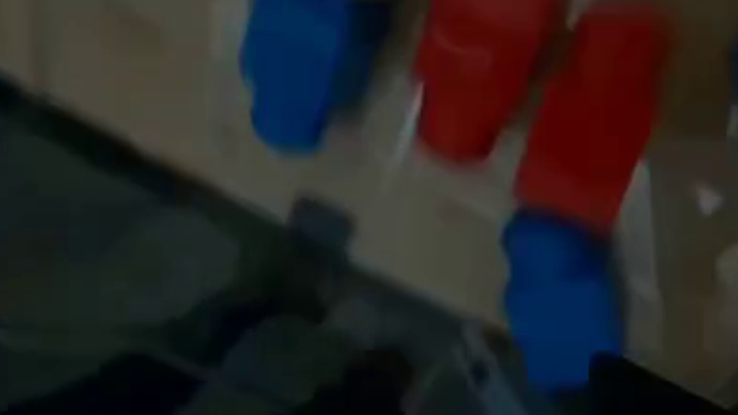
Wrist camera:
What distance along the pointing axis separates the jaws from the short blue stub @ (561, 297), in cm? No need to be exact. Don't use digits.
Nine centimetres
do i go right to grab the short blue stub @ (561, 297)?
Yes
